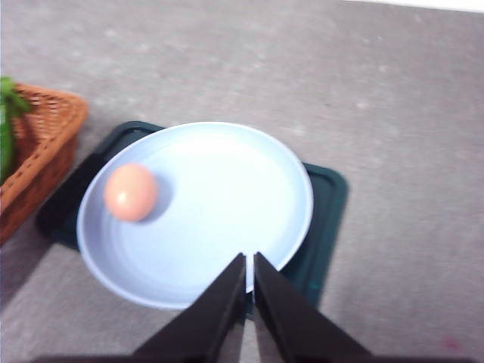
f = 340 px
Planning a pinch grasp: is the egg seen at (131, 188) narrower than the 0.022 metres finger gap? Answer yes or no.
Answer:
no
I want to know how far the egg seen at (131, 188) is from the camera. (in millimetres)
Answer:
286 millimetres from the camera.
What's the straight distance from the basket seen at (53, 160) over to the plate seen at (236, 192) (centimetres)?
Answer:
About 17.4 centimetres apart.
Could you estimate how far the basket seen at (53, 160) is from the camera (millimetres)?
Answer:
323 millimetres.
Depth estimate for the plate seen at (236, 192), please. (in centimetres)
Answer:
I'd say 32.8 centimetres.
